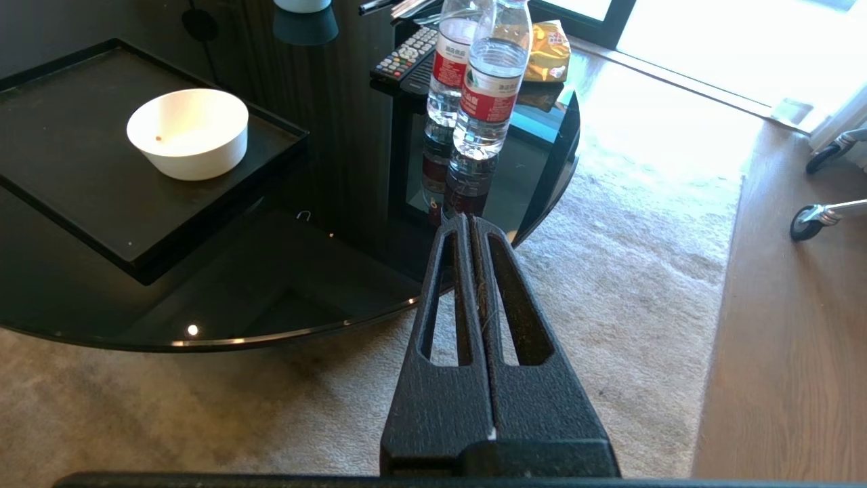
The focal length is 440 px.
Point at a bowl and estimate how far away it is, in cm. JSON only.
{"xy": [187, 126], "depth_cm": 50.6}
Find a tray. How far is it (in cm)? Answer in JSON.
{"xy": [139, 214], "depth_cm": 43.0}
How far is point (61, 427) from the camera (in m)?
0.705
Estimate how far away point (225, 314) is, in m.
0.379
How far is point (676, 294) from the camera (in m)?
1.020
